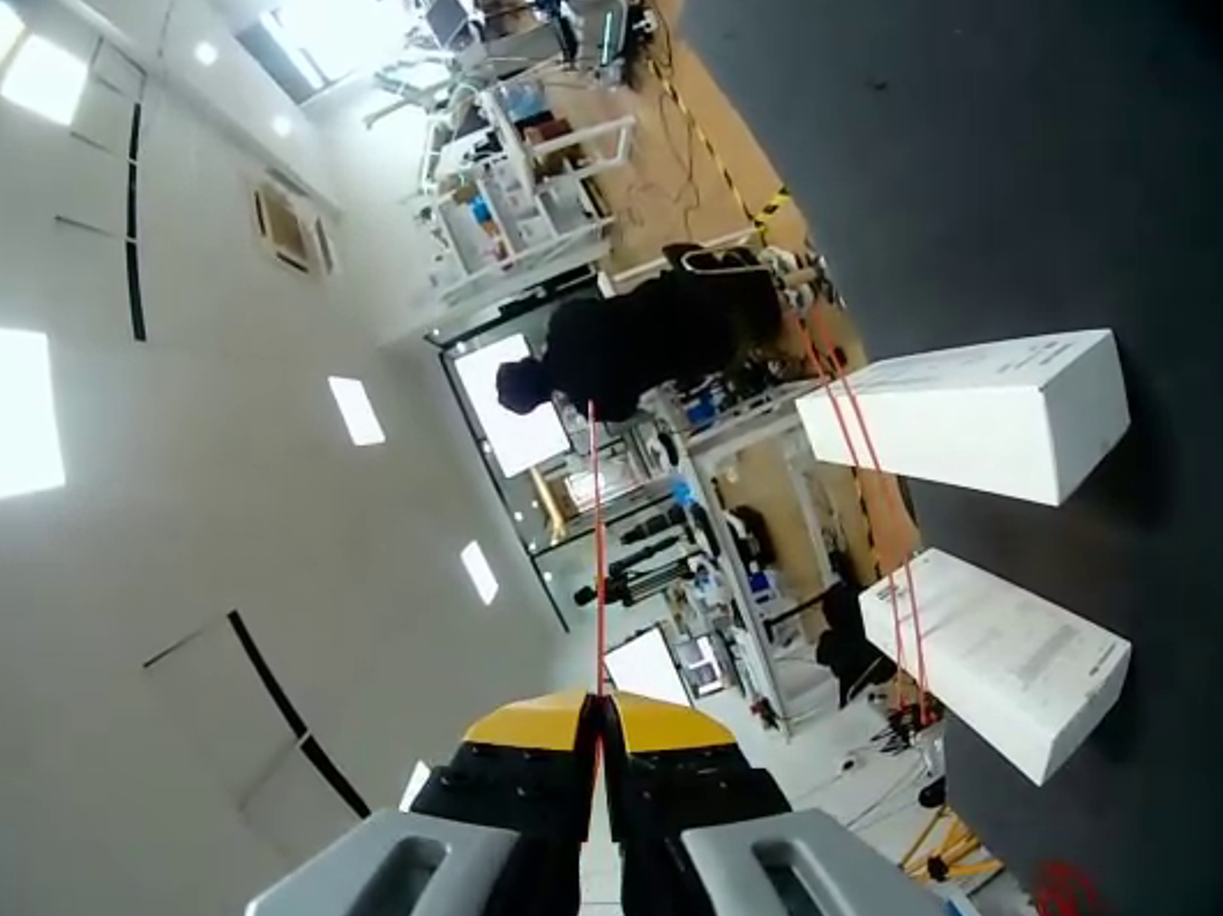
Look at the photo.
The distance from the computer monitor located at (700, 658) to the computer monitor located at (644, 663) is 32 cm.
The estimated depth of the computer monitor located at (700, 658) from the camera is 252 cm.
